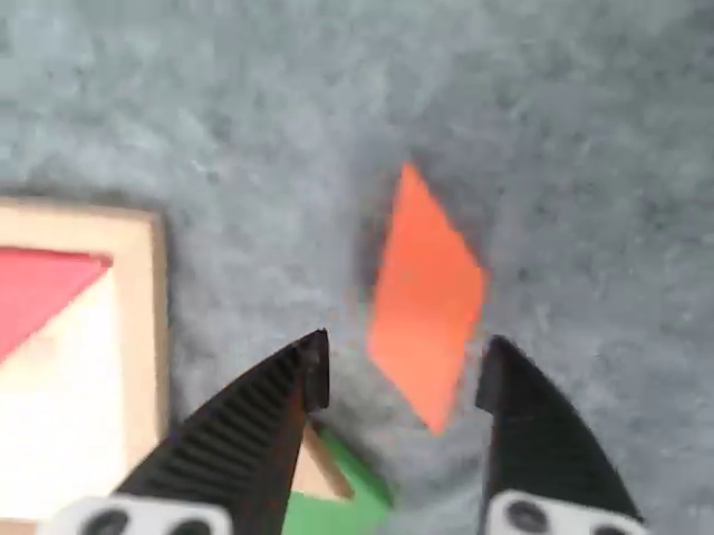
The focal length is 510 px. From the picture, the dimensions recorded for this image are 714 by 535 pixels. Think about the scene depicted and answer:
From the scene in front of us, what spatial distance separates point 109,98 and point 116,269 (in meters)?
0.040

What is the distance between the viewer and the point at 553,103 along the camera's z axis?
0.376ft

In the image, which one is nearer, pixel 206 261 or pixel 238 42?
pixel 238 42

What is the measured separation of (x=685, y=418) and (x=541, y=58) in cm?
10.9

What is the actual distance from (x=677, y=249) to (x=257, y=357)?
0.113m

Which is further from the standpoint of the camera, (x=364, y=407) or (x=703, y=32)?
(x=364, y=407)

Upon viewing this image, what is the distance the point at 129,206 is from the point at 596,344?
0.126m

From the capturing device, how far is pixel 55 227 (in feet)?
0.393

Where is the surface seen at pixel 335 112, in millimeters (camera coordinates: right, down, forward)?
(-4, -34, 116)

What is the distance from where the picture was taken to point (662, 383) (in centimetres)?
14.0

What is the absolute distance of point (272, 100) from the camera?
116mm

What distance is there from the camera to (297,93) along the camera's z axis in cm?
11.5

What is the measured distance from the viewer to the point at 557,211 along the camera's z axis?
124 mm

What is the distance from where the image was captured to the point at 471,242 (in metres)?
0.127

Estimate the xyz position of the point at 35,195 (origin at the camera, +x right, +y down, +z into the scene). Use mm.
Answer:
(-78, -16, 125)

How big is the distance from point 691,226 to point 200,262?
123mm

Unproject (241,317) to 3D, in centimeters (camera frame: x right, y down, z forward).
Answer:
(-3.0, 1.5, 13.8)

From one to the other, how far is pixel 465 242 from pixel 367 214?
0.085 ft

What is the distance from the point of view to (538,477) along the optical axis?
80mm

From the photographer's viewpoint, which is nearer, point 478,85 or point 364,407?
point 478,85

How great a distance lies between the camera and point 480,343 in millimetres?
139
